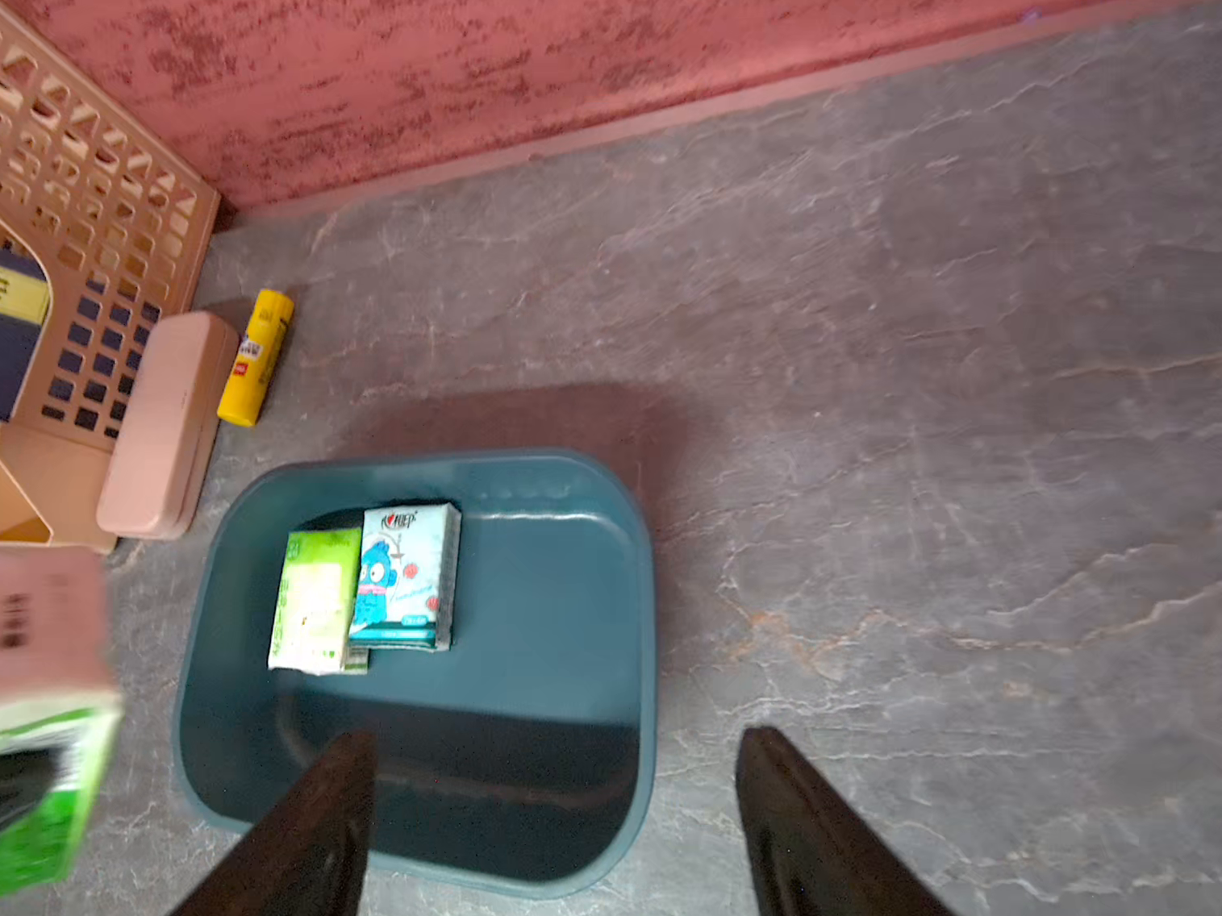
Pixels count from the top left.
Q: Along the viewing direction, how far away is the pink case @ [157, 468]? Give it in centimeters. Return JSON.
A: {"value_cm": 38.9}
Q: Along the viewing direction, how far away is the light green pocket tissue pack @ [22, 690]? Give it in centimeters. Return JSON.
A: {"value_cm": 12.4}
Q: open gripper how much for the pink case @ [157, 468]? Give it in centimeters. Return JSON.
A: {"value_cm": 7.2}
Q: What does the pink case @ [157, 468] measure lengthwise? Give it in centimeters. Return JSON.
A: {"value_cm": 16.4}
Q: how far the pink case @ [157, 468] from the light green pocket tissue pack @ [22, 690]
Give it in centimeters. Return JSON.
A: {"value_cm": 31.2}
